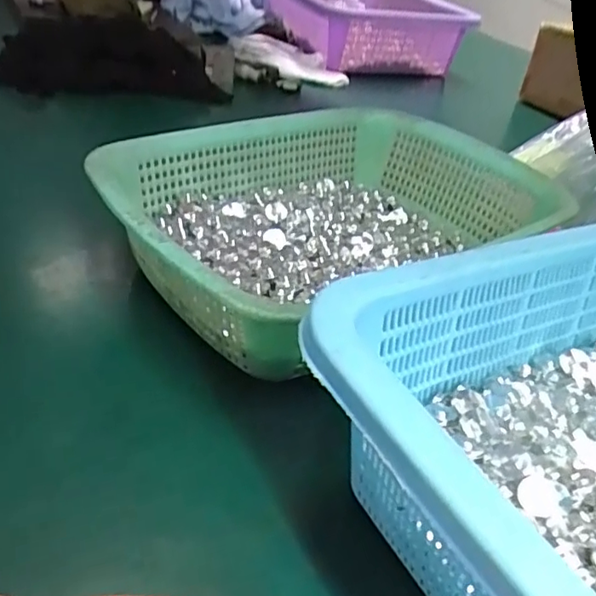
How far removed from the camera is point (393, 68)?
39.85 inches

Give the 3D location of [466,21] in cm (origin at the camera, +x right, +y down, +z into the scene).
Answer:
(28.6, -47.0, 100.5)

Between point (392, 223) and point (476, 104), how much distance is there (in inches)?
25.51

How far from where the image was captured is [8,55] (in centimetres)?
72.8

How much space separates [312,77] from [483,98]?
0.310m

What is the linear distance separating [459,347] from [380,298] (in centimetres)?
7.0

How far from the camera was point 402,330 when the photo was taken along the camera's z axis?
0.859 feet

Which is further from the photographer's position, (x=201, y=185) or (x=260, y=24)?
(x=260, y=24)

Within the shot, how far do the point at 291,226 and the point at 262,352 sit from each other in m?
0.144

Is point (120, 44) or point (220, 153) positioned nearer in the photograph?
point (220, 153)

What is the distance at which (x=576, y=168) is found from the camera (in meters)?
0.517

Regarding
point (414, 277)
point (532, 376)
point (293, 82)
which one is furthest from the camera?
point (293, 82)

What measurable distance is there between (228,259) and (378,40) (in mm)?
746

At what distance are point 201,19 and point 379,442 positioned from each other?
112.3 centimetres

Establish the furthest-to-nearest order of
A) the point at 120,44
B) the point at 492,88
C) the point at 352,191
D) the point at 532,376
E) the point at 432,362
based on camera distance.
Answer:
the point at 492,88 → the point at 120,44 → the point at 352,191 → the point at 532,376 → the point at 432,362

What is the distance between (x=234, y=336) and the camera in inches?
12.29

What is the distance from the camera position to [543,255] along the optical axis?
0.988ft

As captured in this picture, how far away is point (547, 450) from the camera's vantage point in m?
0.264

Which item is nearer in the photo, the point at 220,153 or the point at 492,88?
the point at 220,153

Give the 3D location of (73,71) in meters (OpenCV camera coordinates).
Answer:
(-0.269, -0.271, 0.707)

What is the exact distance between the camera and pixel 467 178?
0.486 meters

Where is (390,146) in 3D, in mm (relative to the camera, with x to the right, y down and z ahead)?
(84, -138, 537)

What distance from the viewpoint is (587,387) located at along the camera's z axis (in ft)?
0.987
